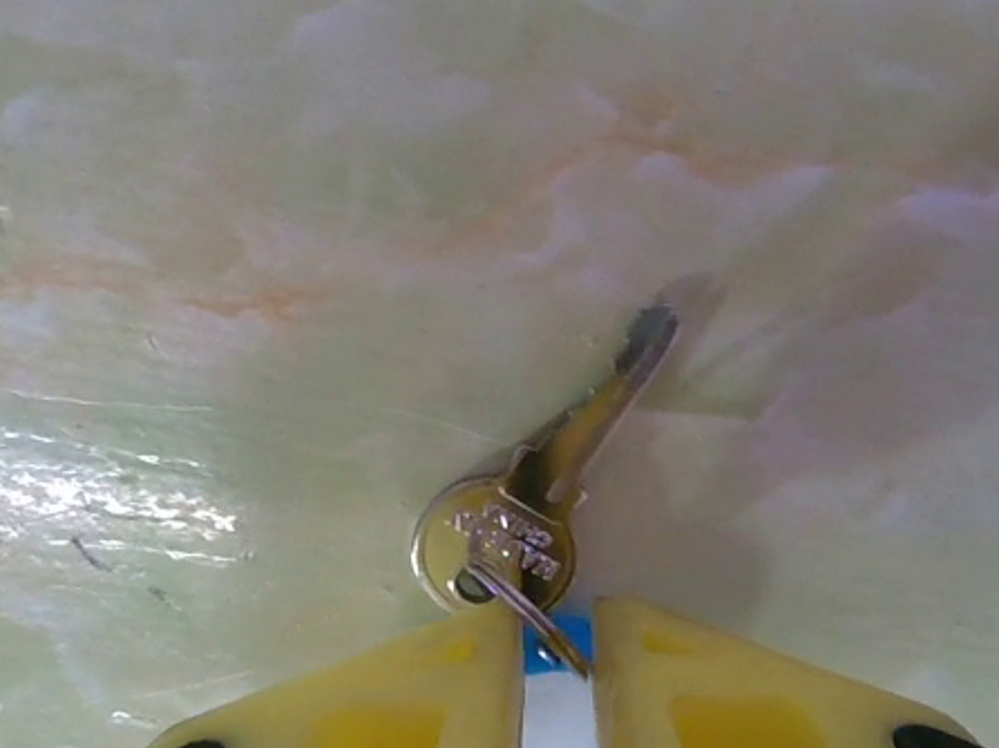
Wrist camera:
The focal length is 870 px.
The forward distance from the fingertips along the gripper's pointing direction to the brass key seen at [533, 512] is 0.4 inches.
